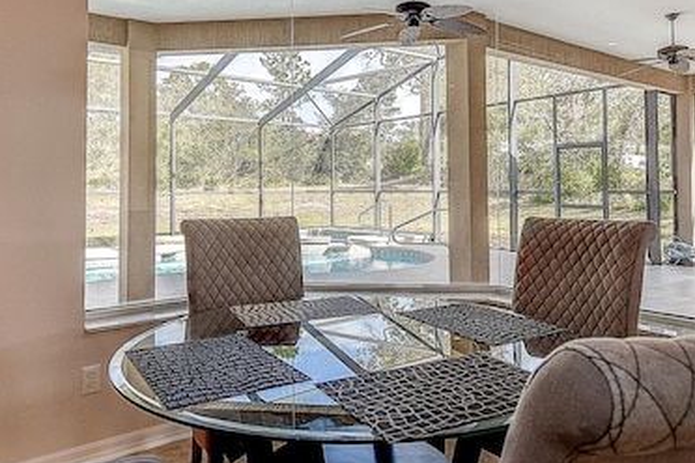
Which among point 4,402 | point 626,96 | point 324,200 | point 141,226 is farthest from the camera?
point 626,96

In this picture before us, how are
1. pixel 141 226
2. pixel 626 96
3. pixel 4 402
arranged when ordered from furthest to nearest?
pixel 626 96
pixel 141 226
pixel 4 402

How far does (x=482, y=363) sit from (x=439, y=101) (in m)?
3.19

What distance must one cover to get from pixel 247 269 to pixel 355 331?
79 cm

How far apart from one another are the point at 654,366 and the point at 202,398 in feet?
3.53

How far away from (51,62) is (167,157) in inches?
43.8

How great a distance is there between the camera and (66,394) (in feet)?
8.51

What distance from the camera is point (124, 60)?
3244mm

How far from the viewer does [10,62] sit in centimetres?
233

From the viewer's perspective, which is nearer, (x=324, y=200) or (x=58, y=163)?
(x=58, y=163)

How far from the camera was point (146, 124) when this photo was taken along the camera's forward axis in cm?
338

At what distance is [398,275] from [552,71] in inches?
88.7

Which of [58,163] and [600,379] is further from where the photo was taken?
[58,163]

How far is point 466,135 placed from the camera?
174 inches

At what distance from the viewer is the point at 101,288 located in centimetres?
295

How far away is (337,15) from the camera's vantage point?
403 centimetres

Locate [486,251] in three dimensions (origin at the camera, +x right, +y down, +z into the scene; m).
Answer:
(1.02, 0.13, 4.30)

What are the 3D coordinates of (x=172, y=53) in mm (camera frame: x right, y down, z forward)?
(-1082, -1110, 3557)

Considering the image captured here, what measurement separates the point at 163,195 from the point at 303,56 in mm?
1366

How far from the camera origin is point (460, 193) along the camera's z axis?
451cm

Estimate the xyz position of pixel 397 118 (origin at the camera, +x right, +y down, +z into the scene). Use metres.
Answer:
(0.38, -0.88, 4.46)

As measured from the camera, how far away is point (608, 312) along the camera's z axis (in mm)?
2126

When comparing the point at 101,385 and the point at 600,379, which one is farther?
the point at 101,385
